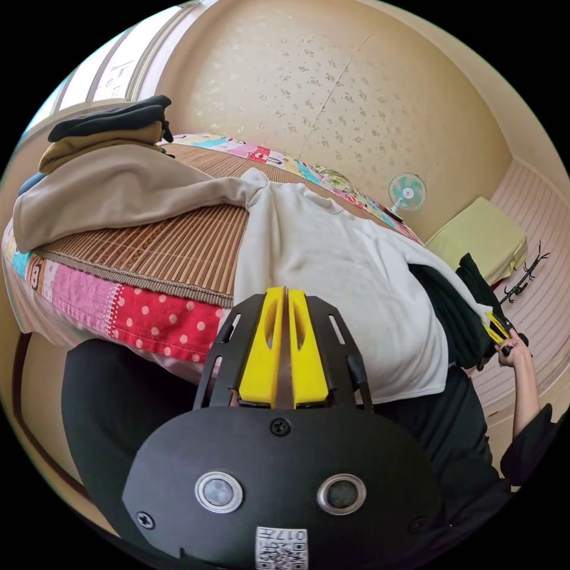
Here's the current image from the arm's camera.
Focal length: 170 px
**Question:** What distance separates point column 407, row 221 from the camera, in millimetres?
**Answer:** 2095 millimetres

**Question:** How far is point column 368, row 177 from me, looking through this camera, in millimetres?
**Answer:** 1768 millimetres

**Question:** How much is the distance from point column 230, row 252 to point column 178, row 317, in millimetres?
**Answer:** 135 millimetres

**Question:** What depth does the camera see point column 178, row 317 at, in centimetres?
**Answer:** 17.7 centimetres

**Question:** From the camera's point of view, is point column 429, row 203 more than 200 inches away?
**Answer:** No

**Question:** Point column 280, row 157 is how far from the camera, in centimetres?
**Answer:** 136.9 centimetres

